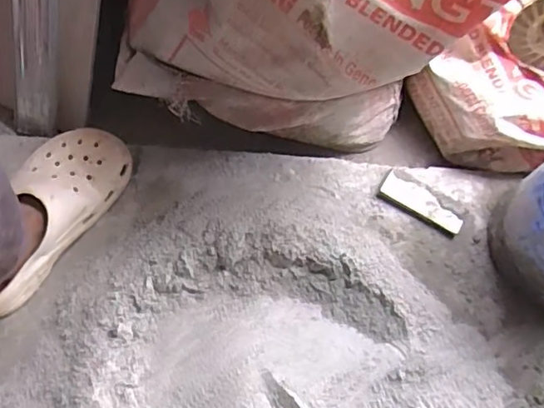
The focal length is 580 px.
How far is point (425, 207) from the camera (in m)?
0.710
